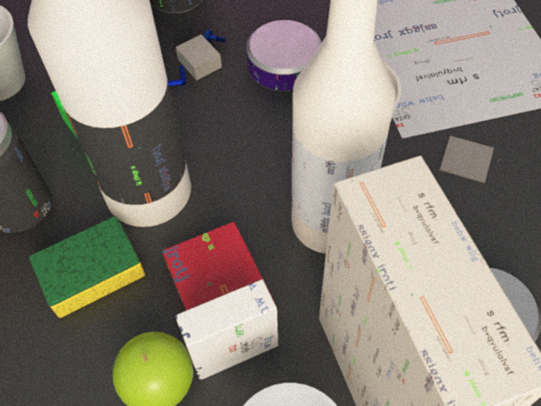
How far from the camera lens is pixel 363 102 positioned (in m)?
0.45

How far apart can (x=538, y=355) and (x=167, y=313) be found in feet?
1.13

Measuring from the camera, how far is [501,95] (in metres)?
0.72

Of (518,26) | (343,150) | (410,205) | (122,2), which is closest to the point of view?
(410,205)

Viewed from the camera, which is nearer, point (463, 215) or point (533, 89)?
point (463, 215)

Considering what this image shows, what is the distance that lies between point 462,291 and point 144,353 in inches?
10.39

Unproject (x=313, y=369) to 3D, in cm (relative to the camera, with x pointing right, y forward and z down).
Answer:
(3.7, 55.4, 14.4)

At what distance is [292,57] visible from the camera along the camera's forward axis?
2.317ft

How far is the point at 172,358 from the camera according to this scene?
19.93 inches

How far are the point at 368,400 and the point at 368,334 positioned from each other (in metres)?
0.09

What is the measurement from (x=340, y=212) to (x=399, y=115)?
0.34m

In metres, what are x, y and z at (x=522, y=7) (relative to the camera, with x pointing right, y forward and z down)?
(0.313, 0.792, -0.243)

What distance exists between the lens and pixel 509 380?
1.069 ft

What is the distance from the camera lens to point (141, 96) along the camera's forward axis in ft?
1.61

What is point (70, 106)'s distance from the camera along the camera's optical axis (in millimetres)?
496

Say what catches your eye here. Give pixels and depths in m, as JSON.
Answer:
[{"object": "can", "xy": [280, 53], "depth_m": 0.710}, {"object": "tile", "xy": [467, 159], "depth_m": 0.667}]

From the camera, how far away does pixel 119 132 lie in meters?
0.51

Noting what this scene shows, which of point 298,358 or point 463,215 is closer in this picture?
point 298,358
